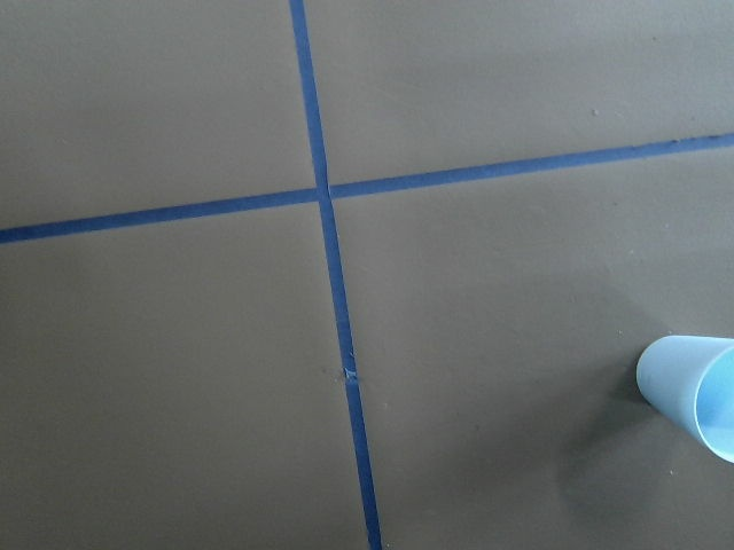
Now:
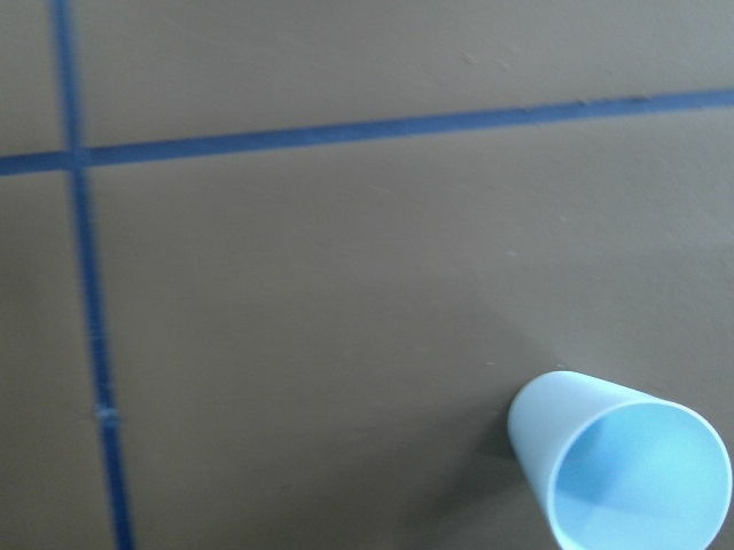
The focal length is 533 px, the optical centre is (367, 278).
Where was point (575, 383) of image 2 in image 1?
[689, 339]
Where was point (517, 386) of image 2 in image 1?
[640, 348]
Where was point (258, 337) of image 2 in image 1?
[454, 317]
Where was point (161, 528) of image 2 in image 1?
[387, 460]
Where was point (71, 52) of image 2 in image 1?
[320, 119]
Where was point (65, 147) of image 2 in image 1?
[316, 185]
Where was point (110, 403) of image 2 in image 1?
[350, 368]
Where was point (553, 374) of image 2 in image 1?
[667, 337]
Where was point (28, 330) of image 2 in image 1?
[292, 317]
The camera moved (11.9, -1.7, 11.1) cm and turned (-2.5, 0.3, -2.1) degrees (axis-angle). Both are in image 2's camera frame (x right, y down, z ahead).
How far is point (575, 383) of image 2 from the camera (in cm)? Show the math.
Same point in image 1: (689, 339)
Lens distortion: small
Corrected for the turn = (689, 339) rotated by (2.5, -0.3, 2.1) degrees = (682, 327)
Shift in x = 682 − 575 = 107 px
Pixels from centre = 682 − 367 = 315 px
Depth = (focal length × move right − pixels from centre × move ahead) ÷ shift = (533 × 11.9 − 315 × 11.1) ÷ 107 = (6342.7 − 3496.5) ÷ 107 = 2846.2 ÷ 107 = 26.6 cm
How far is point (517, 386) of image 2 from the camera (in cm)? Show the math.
Same point in image 1: (640, 348)
Lens distortion: small
Corrected for the turn = (640, 348) rotated by (2.5, -0.3, 2.1) degrees = (633, 334)
Shift in x = 633 − 517 = 116 px
Pixels from centre = 633 − 367 = 266 px
Depth = (focal length × move right − pixels from centre × move ahead) ÷ shift = (533 × 11.9 − 266 × 11.1) ÷ 116 = (6342.7 − 2952.6) ÷ 116 = 3390.1 ÷ 116 = 29.2 cm
